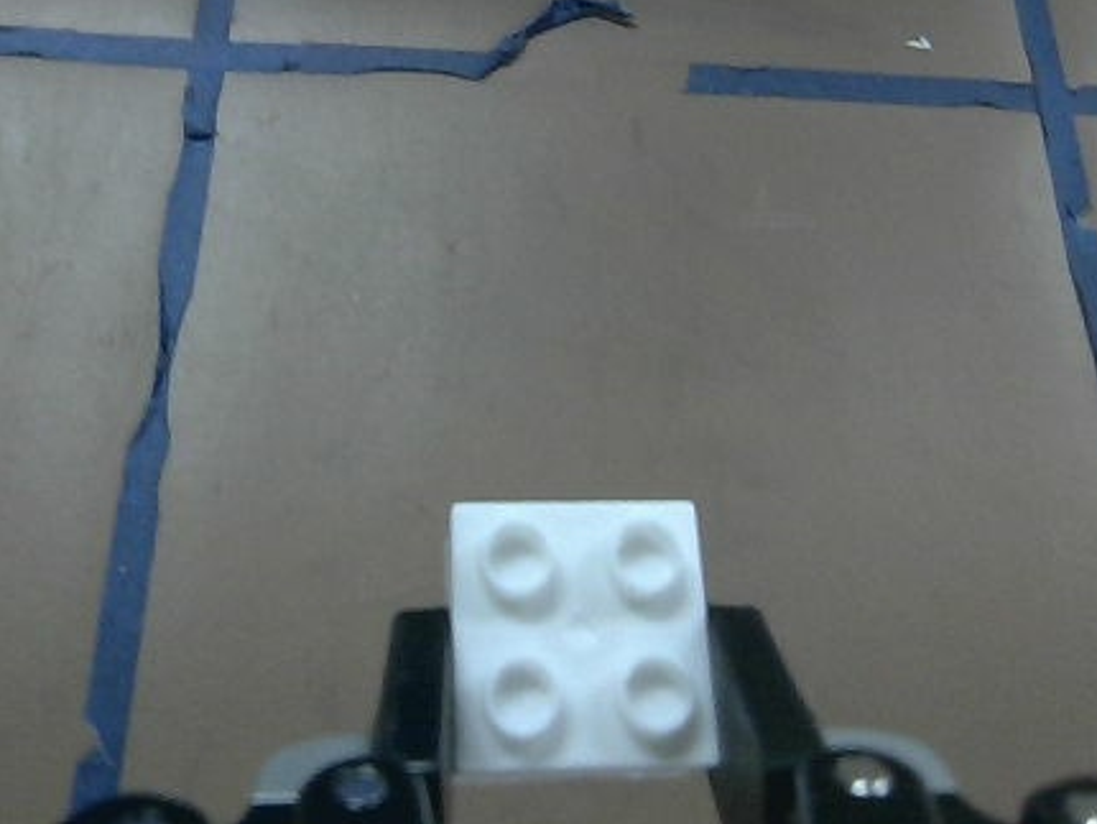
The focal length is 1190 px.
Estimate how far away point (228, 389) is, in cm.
29.3
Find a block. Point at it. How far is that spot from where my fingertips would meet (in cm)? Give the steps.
Where the fingertips would meet: pixel (577, 682), depth ≈ 16.0 cm
Block: pixel (577, 598), depth ≈ 14.8 cm
Forward = object depth − fingertip depth = 14.8 − 16.0 = -1.2 cm
Right of the fingertips ≈ -0.1 cm
Down from the fingertips ≈ -1.5 cm
Total distance = √(forward² + right² + down²) = √((-1.2)² + (-0.1)² + (-1.5)²) = 1.9 cm
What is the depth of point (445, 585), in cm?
27.4
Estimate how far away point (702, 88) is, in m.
0.336
